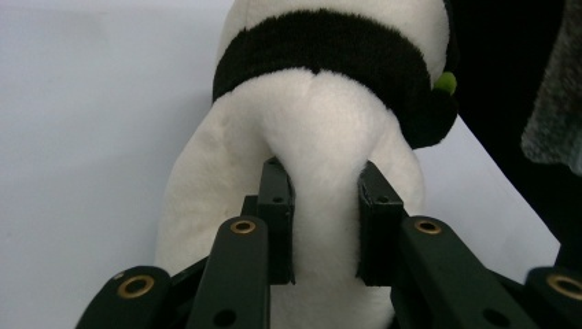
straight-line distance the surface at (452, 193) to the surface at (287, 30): 33.5 cm
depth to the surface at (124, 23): 24.5 cm
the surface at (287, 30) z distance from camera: 11.9 cm
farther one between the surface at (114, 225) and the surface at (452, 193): the surface at (452, 193)
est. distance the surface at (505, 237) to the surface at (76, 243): 46.1 cm
